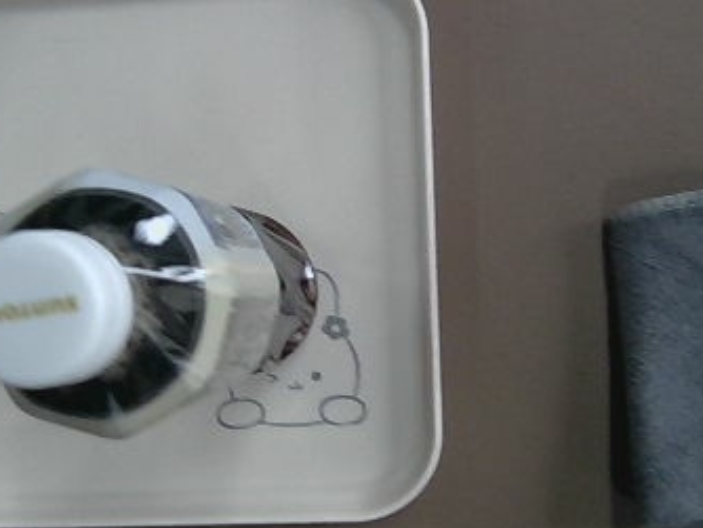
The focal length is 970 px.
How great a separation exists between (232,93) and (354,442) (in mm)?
147

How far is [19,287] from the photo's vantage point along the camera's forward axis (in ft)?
0.658

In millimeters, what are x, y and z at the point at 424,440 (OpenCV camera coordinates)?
(28, 69, 379)

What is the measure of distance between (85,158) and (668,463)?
256 mm

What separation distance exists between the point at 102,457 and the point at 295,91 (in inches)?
6.59

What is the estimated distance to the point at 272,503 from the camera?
1.257 ft

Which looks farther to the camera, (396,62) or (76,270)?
(396,62)

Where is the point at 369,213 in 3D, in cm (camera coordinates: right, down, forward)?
(0.7, -2.0, 38.5)

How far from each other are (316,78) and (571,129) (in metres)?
0.101

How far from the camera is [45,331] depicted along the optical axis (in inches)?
7.89

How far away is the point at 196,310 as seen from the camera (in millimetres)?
229

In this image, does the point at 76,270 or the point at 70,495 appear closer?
the point at 76,270

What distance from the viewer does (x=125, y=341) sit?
212 millimetres

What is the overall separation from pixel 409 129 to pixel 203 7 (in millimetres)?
96

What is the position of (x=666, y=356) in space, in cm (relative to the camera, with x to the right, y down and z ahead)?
(11.7, 3.5, 36.5)

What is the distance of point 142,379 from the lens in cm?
22.4

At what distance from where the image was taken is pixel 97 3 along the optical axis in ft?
1.296

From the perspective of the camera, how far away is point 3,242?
0.665ft

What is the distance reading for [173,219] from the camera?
23.0 cm

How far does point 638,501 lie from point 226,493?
15.9cm

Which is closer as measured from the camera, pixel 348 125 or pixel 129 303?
pixel 129 303
